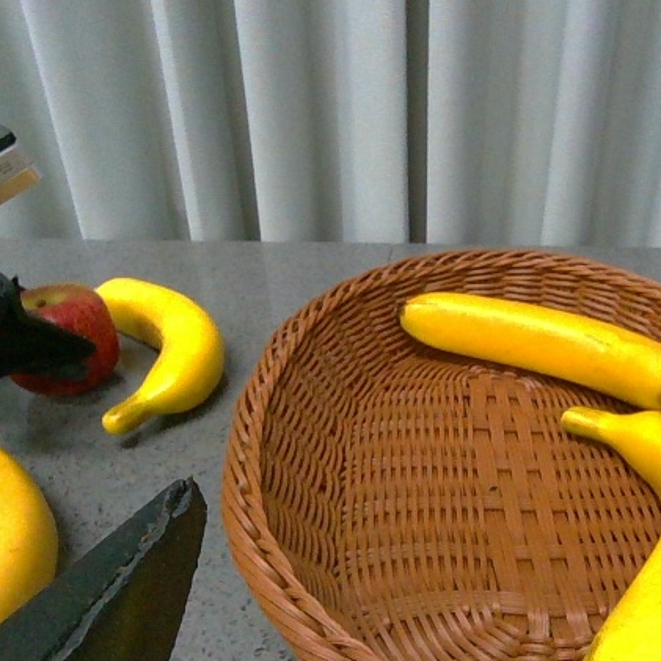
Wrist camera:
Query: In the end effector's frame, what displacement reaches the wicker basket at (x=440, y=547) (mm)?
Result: Shift 15 mm to the right, 142 mm down and 118 mm forward.
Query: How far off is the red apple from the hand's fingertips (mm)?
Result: About 343 mm straight-line.
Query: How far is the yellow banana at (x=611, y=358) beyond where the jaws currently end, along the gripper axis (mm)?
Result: I'd say 216 mm.
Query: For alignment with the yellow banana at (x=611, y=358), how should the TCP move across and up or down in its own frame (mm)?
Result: In the gripper frame, pointing the fingers straight at the yellow banana at (x=611, y=358) calls for a shift of 113 mm to the right and 105 mm down.
